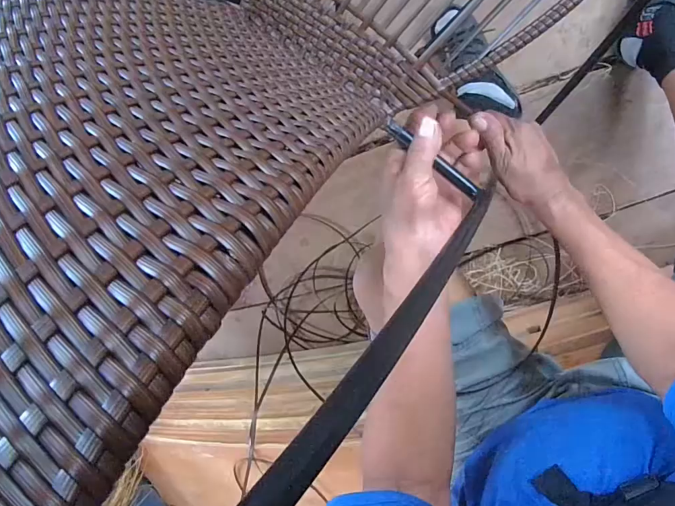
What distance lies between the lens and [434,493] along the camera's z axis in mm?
315

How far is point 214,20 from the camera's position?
297 millimetres

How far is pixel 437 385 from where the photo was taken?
33.0 centimetres

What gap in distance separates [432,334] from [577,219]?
0.166 metres

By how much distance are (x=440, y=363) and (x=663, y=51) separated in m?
0.596

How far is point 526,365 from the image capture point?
44.7cm

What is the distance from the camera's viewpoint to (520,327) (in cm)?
64.9

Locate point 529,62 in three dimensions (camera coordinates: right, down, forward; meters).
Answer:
(0.340, -0.341, 0.628)

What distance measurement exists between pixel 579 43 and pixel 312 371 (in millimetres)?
846

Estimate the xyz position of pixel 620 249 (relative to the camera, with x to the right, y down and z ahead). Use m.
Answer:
(0.244, 0.001, 0.299)

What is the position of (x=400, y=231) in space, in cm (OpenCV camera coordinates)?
(4.9, -1.6, 31.8)

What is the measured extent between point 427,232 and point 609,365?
29.4cm

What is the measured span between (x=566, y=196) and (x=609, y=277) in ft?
0.292

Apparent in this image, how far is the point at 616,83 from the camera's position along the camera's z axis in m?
0.557

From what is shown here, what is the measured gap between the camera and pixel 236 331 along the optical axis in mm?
1188

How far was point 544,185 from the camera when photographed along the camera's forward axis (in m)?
0.341

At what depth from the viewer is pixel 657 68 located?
1.510 feet
